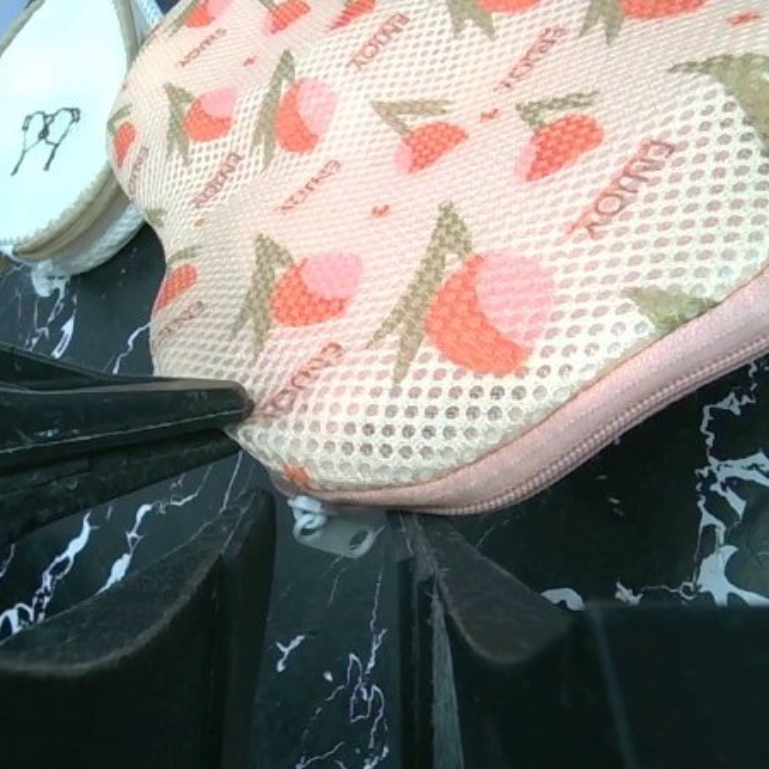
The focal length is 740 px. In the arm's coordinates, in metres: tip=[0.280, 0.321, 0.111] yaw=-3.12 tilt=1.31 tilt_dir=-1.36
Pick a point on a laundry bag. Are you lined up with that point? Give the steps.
Laundry bag: pixel (508, 205)
Going straight down, the gripper lands at: (326, 501)
Gap right in the image ≈ 0.044 m
Gap up in the image ≈ 0.053 m
Image right, in the arm's axes = (cos(yaw), sin(yaw)) = (cos(-3.12), sin(-3.12)) = (-1.000, -0.022)
Image up, in the arm's axes = (-sin(yaw), cos(yaw)) = (0.022, -1.000)
Move = gap right × image right + gap up × image up = 0.044 × (-1.000, -0.022) + 0.053 × (0.022, -1.000) = (-0.043, -0.054) m
Target = tip + move = (0.280, 0.321) + (-0.043, -0.054) = (0.237, 0.267) m
Length of the move = √((-0.043)² + (-0.054)²) = 0.069 m
Lined up (within 0.02 m)? 0.069 ≥ 0.02, so no
